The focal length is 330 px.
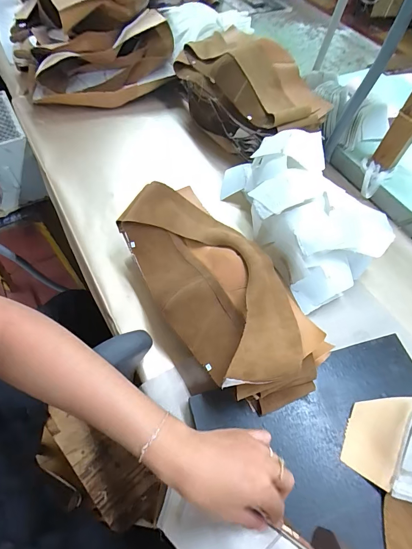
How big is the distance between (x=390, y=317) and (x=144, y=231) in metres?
0.399

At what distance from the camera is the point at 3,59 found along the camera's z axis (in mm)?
830

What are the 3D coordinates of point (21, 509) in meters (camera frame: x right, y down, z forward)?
(-0.207, 0.264, 0.366)

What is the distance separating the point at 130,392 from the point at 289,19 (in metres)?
1.250

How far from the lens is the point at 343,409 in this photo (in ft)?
1.311

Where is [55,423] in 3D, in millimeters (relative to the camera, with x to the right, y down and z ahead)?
(-270, 267, 584)

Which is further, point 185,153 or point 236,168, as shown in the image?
point 185,153

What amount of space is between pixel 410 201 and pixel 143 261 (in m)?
0.523

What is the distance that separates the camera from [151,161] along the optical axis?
727 millimetres

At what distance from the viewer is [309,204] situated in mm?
441

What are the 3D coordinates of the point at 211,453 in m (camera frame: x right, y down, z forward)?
(0.005, 0.165, 0.300)

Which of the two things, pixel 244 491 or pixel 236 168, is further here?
pixel 236 168

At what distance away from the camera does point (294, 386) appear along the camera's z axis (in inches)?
15.55

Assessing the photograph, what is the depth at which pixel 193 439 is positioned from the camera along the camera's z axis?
31.1cm

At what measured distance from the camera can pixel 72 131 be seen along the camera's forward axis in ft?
2.300

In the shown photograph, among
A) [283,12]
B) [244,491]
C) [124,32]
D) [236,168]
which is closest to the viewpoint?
[244,491]

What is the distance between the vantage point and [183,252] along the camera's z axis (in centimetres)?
48.4

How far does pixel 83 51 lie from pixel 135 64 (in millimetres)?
111

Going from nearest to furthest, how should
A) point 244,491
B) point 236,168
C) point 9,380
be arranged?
point 244,491, point 9,380, point 236,168

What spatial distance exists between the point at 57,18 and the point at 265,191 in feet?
1.897

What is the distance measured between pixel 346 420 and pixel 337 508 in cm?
9.1

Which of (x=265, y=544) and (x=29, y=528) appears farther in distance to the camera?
(x=29, y=528)

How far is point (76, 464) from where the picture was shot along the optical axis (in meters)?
0.554
